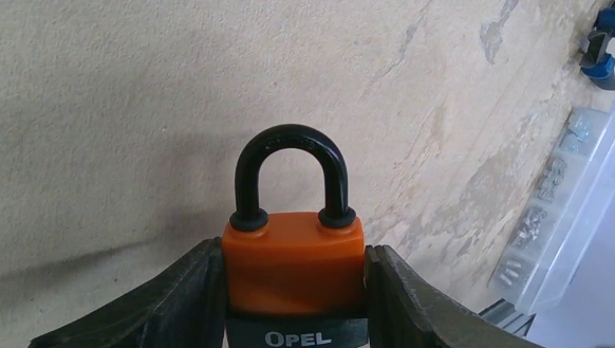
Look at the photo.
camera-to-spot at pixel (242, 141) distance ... 16 centimeters
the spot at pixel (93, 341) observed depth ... 7 centimeters
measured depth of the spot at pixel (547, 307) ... 47 centimeters
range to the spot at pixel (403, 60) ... 21 centimeters
